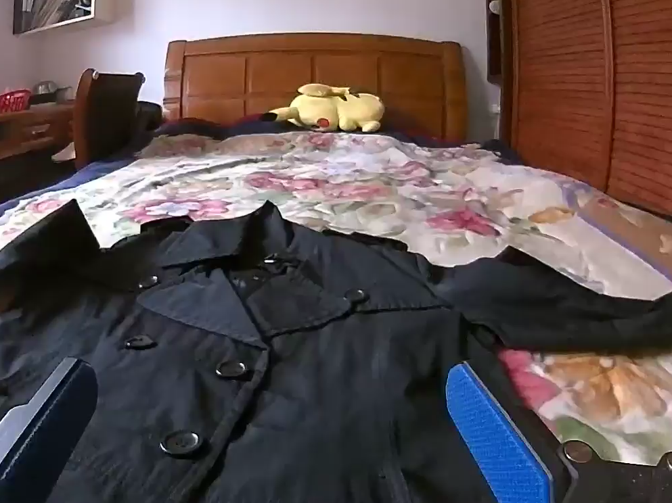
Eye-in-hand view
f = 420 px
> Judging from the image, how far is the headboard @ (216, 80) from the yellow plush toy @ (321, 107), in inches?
21.2 in
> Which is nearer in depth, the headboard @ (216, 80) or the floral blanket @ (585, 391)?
The floral blanket
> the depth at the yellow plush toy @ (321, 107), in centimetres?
157.3 cm
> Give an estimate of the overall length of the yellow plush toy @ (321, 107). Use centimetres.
35.6 cm
